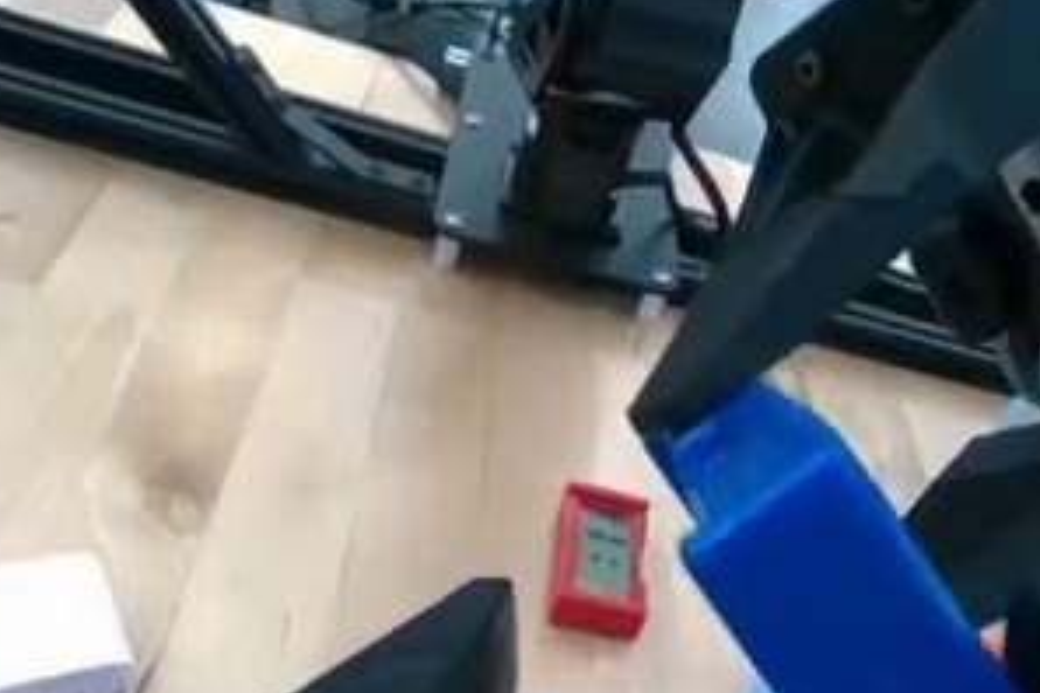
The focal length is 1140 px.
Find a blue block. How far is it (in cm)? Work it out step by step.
Location: (800, 558)
Edges: (761, 672), (923, 561)
Size in pixels = √((923 − 761)² + (672 − 561)²) = 196 px
True size ≈ 1.6 cm
Depth = focal length × true size ÷ size in pixels = 1140 × 1.6 ÷ 196 = 9.3 cm
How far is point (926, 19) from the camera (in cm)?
15.6
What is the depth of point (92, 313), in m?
0.456
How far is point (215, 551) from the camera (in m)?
0.391
